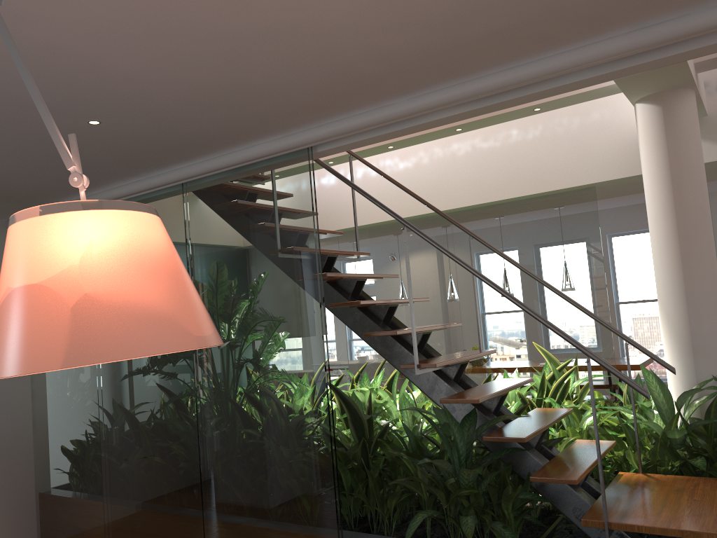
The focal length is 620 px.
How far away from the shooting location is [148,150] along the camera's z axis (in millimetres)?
3097

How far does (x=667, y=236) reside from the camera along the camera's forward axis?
3531mm

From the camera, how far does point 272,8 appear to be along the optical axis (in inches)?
71.2

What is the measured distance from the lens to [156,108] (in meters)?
2.53

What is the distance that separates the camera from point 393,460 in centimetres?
321

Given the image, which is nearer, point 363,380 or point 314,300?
point 314,300

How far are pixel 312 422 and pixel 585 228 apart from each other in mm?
2791

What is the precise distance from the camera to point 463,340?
5.25 meters

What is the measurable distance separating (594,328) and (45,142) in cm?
383

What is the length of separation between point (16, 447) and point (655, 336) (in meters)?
7.86

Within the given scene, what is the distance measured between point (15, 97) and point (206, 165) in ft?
3.65

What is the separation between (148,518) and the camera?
12.1 feet

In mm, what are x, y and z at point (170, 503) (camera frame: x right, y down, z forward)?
(-1082, 1348, 3575)

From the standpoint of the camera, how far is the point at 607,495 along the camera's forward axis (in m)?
2.82

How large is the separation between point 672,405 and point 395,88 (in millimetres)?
2304

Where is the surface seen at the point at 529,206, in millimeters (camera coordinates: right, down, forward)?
(1367, -500, 4959)

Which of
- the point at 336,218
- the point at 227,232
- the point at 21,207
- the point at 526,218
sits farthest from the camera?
the point at 336,218

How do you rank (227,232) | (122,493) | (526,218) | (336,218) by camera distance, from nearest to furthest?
(227,232), (122,493), (526,218), (336,218)

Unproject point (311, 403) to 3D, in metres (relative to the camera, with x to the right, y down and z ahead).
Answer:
(-0.23, 0.65, 3.02)

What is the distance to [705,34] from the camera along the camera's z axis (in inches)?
85.4

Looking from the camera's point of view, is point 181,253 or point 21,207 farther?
point 21,207

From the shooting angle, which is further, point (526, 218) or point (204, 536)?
point (526, 218)

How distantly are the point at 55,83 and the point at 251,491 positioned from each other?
2149 mm
